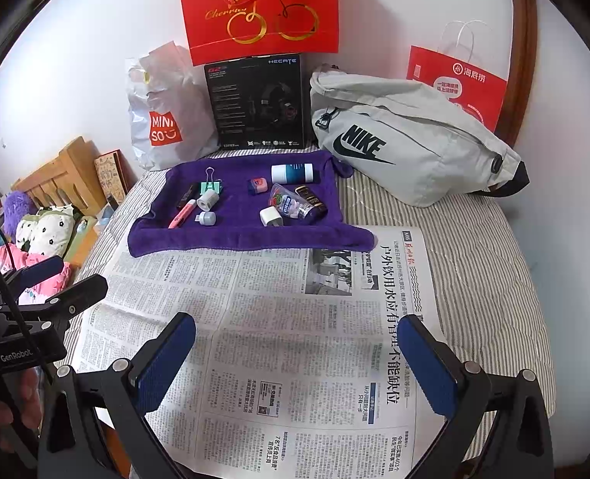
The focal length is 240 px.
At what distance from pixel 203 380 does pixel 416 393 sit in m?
0.245

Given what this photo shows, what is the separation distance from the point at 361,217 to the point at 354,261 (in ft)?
0.304

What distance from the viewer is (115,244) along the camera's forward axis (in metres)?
0.386

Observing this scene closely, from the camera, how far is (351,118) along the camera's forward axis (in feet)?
1.356

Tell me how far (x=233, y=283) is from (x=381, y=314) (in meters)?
0.200

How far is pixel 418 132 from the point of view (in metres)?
0.318

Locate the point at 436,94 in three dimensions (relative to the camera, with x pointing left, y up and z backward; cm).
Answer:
(-23.9, 25.1, -29.5)

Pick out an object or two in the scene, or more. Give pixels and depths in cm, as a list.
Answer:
- newspaper (276, 332): 26.1 cm

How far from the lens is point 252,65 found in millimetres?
388

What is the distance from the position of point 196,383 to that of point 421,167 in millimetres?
437

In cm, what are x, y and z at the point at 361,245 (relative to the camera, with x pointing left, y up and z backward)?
(-9.4, -0.8, -32.8)

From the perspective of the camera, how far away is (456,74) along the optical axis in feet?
1.031

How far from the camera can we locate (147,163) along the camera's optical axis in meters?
0.521

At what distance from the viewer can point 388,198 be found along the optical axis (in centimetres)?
41.5

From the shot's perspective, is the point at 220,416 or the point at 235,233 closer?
the point at 220,416

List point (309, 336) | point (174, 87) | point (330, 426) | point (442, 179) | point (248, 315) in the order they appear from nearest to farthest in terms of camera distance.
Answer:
point (330, 426), point (309, 336), point (248, 315), point (442, 179), point (174, 87)

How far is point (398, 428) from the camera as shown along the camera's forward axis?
17.7 cm

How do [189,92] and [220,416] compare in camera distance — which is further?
[189,92]
